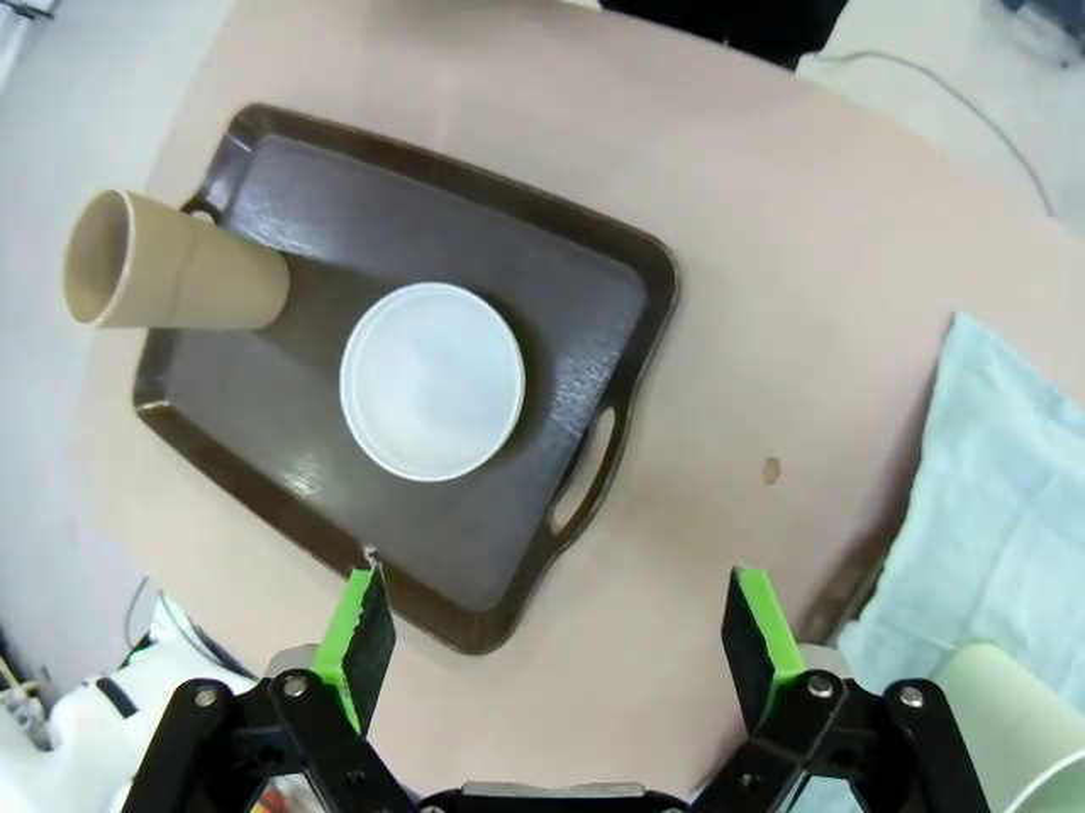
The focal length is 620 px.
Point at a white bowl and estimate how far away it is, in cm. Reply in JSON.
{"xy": [431, 371], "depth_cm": 38.2}
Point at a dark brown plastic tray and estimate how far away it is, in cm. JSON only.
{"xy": [370, 215], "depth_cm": 41.4}
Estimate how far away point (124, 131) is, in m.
1.62
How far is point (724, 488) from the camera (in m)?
0.36
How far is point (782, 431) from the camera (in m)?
0.35
